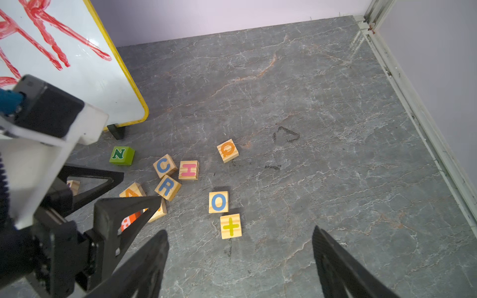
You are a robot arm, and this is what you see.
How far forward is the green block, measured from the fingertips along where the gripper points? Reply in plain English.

About 0.198 metres.

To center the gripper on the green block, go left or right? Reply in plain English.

Going by the photo, left.

